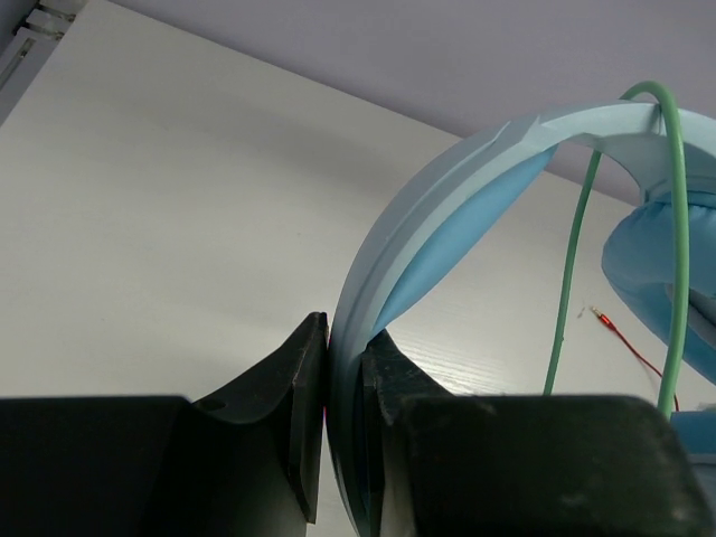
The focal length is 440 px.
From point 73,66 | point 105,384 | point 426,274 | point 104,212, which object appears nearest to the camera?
point 426,274

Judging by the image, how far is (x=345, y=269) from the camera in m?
0.459

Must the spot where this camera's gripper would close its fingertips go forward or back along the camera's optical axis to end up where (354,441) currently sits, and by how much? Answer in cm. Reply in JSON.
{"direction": "back", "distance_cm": 3.1}

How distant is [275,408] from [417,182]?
7.5cm

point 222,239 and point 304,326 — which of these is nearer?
point 304,326

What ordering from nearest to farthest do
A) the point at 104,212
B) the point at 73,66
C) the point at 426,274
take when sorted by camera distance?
the point at 426,274
the point at 104,212
the point at 73,66

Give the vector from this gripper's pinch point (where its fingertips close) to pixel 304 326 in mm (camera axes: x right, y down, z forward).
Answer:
(-11, -1, -19)

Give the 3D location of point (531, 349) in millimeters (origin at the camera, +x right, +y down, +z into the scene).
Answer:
(192, 84, 490)

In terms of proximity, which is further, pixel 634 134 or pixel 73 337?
pixel 73 337

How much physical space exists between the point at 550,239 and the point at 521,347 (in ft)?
0.502

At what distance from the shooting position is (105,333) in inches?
14.83

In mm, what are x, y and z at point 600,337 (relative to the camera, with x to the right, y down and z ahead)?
(287, 75, 522)

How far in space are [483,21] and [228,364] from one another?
40.8 centimetres

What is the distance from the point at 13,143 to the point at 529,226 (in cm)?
56.1

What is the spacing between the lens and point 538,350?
0.492m

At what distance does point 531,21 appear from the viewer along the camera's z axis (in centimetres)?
41.4

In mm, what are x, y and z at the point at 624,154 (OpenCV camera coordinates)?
(84, -38, 137)

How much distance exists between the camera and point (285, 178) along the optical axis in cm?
47.7

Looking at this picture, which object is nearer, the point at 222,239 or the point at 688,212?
the point at 688,212

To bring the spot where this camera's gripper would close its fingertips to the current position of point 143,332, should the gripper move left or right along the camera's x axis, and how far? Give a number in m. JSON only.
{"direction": "left", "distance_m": 0.187}

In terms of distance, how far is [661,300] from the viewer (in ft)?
0.560

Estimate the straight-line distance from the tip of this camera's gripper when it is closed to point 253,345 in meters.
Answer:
0.280

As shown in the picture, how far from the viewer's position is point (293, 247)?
45.2cm

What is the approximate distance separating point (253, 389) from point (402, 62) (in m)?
0.485

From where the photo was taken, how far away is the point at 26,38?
459mm

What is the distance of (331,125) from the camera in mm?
516

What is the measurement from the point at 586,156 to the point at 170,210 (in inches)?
19.92
